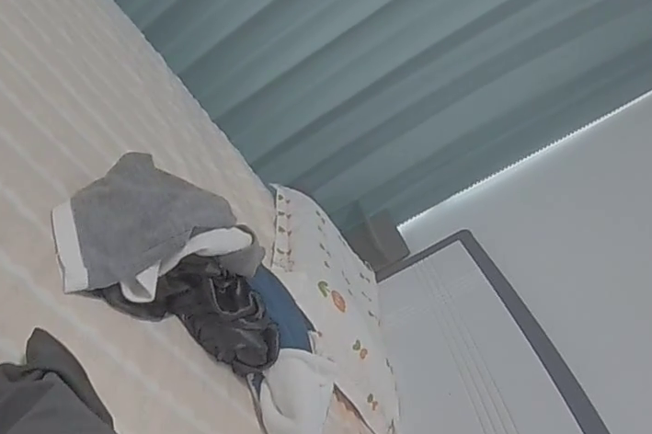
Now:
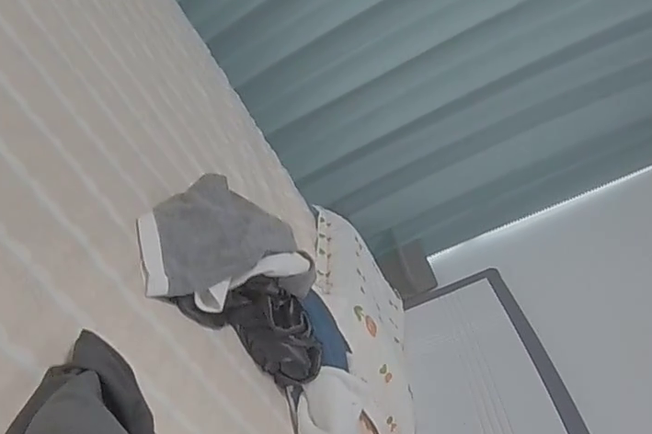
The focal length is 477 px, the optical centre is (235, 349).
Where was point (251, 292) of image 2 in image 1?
[190, 276]
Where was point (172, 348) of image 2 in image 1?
[99, 347]
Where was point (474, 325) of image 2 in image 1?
[452, 290]
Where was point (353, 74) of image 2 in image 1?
[300, 45]
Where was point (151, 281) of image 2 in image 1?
[68, 275]
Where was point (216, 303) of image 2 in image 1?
[146, 292]
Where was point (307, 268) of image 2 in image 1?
[250, 243]
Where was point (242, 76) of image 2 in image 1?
[186, 59]
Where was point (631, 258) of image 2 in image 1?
[607, 204]
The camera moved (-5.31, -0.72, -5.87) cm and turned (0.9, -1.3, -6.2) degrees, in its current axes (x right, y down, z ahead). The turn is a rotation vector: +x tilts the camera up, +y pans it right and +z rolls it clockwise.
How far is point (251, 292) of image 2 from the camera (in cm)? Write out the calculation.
Match in image 1: (190, 276)
Lens distortion: small
With the camera's turn undone = (190, 276) rotated by (-0.9, 1.3, 6.2) degrees = (209, 280)
Disparity in x = 209 - 251 = -42 px
Pixels from centre = 209 - 235 = -26 px
Depth = (focal length * move right - pixels from centre * move ahead) / disparity = (477 * (-5.31) - (-26) * (-5.87)) / (-42) = (-2532.87 - 152.62) / (-42) = -2685.49 / (-42) = 63.9 cm
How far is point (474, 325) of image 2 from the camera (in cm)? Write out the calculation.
Match in image 1: (452, 290)
Lens distortion: too large to triangulate
Estimated depth ~ 129.9 cm
